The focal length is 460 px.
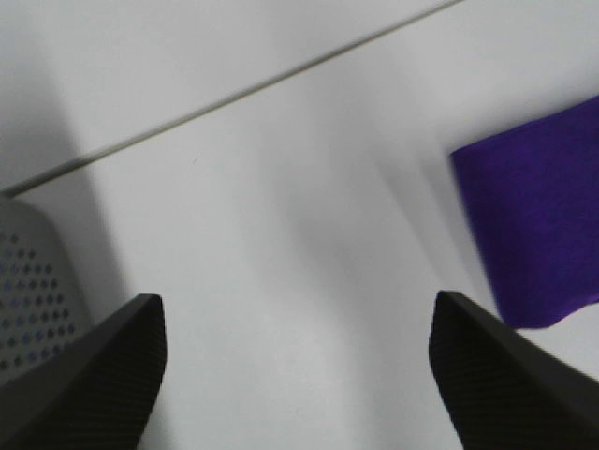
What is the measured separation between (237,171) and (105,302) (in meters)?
0.13

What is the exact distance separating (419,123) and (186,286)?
0.653ft

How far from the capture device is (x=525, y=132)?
31.1cm

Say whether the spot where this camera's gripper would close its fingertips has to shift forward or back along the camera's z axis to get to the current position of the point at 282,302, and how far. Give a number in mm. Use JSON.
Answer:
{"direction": "forward", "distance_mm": 196}

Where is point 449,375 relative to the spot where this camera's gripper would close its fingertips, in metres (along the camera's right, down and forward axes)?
(0.036, 0.008, -0.012)

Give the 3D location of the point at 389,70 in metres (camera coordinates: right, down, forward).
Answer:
(0.065, -0.095, 0.330)

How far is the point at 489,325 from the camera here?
98 mm

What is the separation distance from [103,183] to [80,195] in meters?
0.02

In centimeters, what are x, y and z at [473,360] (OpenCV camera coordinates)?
(3.7, 3.3, 9.7)

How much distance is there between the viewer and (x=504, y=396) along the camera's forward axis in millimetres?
85

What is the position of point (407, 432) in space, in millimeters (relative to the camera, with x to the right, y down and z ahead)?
(70, 145, 296)

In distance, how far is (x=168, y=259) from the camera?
1.085 ft

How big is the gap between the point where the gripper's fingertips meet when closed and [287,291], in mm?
198

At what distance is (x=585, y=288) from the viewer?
0.29 m

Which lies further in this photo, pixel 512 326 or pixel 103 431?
pixel 512 326

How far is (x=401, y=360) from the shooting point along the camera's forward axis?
302mm

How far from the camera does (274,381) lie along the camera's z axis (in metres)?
0.31

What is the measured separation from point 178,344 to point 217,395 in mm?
43

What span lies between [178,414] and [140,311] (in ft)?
0.81

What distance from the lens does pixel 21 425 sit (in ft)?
0.21

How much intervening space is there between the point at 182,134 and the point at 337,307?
0.548ft

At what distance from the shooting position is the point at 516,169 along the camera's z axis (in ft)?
1.01

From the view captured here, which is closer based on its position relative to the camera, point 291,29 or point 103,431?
point 103,431

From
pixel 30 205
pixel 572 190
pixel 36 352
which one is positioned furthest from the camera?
pixel 30 205

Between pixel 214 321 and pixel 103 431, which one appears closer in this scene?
pixel 103 431

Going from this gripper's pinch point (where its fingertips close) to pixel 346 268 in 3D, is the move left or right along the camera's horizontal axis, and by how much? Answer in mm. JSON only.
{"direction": "right", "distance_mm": 33}

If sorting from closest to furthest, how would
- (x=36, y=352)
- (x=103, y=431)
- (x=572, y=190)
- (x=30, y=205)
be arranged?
(x=103, y=431), (x=36, y=352), (x=572, y=190), (x=30, y=205)
